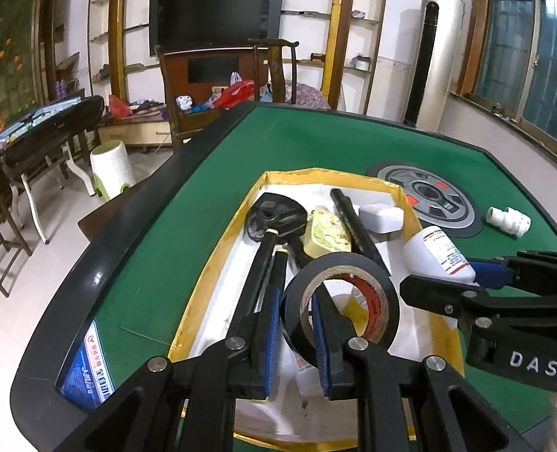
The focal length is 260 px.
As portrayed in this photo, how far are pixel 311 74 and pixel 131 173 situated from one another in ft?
5.67

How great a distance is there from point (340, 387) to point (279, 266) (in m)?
0.17

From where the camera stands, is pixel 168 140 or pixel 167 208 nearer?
pixel 167 208

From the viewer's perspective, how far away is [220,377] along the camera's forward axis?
6.1 cm

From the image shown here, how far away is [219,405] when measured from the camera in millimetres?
51

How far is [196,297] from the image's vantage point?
0.17 m

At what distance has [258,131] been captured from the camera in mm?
541

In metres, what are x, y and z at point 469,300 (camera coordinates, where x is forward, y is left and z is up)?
(0.086, -0.083, -0.033)

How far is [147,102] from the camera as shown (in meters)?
2.20

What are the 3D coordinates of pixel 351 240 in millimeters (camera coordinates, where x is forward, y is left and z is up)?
(254, -75, -15)

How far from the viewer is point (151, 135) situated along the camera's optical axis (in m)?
2.01

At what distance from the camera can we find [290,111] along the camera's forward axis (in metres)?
0.69

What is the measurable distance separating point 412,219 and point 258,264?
0.18 metres

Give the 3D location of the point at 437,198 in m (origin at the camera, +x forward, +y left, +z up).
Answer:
(0.375, -0.272, 0.048)

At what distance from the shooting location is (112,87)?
2.03 meters

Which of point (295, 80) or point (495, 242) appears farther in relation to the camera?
point (295, 80)

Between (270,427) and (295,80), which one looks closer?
(270,427)

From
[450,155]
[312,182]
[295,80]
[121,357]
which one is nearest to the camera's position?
[121,357]

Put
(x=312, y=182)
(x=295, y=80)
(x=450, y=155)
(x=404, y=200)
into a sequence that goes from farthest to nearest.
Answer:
(x=295, y=80) → (x=450, y=155) → (x=312, y=182) → (x=404, y=200)

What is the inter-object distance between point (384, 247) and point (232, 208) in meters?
0.19

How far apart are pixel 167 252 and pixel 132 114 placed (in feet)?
8.19

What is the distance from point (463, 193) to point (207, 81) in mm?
2384

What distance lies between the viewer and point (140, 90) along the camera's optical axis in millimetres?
2170
